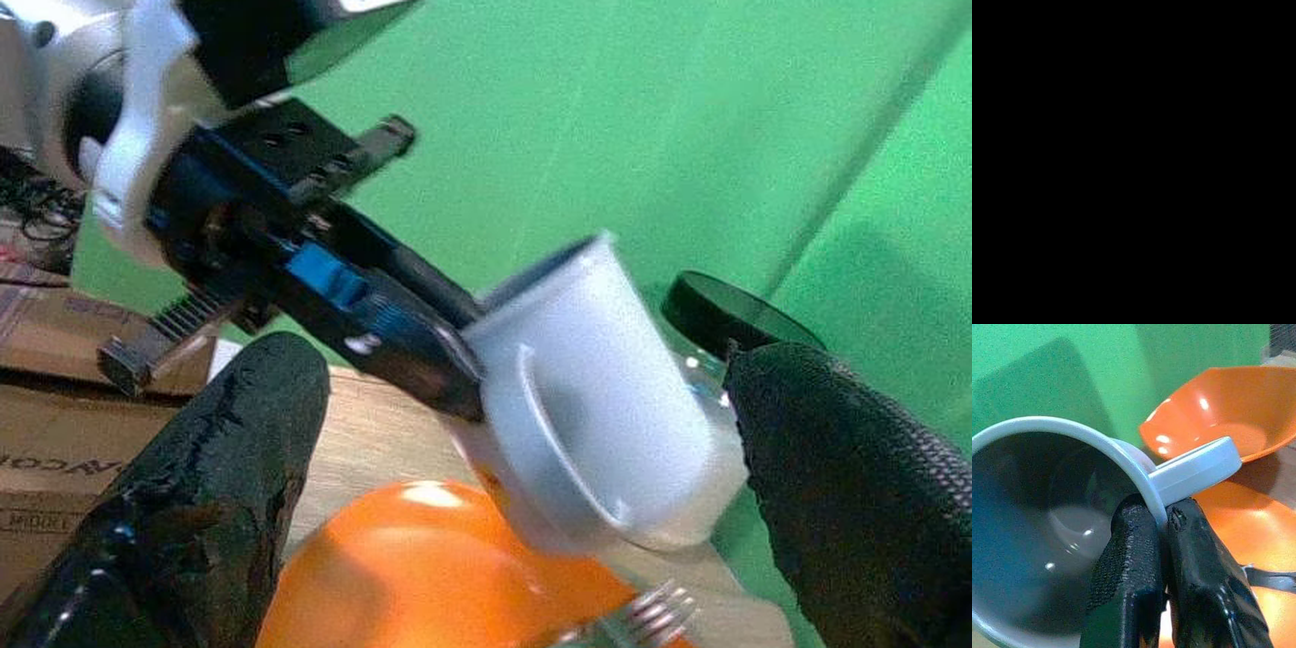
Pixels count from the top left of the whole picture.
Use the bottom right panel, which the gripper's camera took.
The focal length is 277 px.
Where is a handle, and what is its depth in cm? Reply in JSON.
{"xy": [1199, 468], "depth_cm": 8.7}
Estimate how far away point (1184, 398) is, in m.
0.39
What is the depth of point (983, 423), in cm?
30.5
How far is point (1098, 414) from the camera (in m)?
0.38
